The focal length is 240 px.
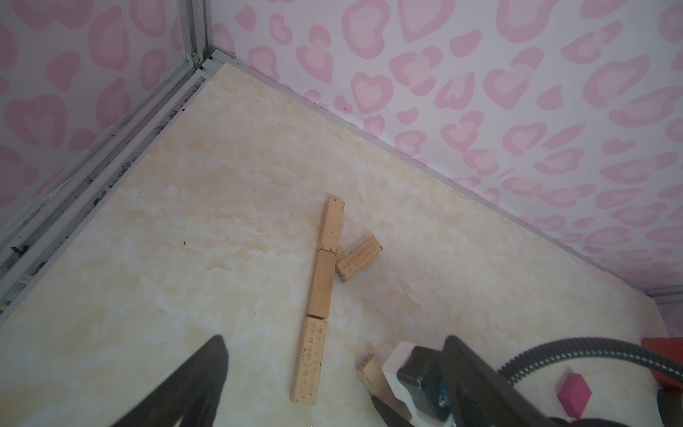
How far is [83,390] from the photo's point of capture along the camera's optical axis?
0.199 metres

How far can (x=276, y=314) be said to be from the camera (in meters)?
0.275

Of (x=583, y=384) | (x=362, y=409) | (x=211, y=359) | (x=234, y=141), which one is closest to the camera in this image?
(x=211, y=359)

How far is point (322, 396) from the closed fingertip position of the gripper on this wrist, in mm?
216

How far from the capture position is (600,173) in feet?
1.378

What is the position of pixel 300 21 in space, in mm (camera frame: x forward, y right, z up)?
(360, -51, 268)

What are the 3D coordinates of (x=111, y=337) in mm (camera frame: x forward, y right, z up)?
(218, -204, -107)

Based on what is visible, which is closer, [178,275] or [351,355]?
[178,275]

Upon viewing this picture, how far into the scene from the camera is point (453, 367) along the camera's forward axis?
0.086m

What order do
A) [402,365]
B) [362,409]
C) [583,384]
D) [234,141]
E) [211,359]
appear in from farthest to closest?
[583,384] → [234,141] → [362,409] → [402,365] → [211,359]

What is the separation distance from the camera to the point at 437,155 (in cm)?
48.0

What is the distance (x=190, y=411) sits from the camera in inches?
2.93

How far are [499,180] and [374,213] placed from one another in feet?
0.986

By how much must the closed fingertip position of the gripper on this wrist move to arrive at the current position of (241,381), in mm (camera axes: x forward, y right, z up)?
(144, -94, -109)

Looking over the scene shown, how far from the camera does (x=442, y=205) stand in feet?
1.474

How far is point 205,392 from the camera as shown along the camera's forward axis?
3.19 inches

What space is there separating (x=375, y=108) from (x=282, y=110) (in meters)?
0.166

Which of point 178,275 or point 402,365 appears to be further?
point 178,275

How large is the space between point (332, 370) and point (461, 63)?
0.424 meters

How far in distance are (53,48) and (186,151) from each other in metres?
0.139

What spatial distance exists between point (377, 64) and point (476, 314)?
1.315 feet

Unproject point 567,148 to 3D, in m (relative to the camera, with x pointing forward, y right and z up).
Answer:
(0.402, 0.393, 0.100)

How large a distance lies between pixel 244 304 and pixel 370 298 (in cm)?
16.0

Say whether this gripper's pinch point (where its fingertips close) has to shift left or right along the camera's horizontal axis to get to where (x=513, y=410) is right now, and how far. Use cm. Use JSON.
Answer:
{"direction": "right", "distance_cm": 4.5}

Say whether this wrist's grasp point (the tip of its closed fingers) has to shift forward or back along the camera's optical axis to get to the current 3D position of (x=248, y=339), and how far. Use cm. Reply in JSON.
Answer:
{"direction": "forward", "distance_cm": 16.0}

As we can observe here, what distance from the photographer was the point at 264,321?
0.268 m

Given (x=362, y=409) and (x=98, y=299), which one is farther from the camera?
(x=362, y=409)
